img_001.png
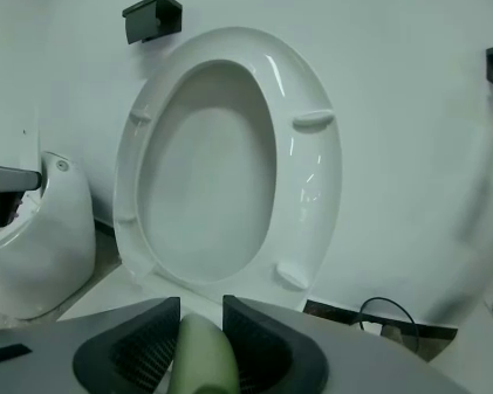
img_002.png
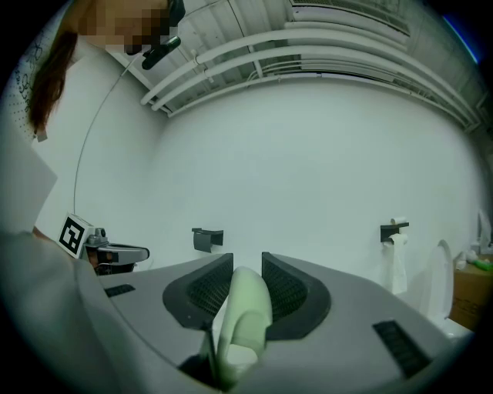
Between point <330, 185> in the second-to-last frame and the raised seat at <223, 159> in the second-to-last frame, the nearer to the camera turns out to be point <330, 185> in the second-to-last frame.
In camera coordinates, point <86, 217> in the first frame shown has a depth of 52.7 cm.
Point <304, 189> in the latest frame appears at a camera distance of 63.5 cm.
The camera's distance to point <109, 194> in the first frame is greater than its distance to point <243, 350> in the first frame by 68.4 cm.
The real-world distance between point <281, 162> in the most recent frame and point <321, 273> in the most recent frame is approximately 73.1 cm.
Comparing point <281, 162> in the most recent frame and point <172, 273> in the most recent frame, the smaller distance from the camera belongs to point <172, 273> in the most recent frame.
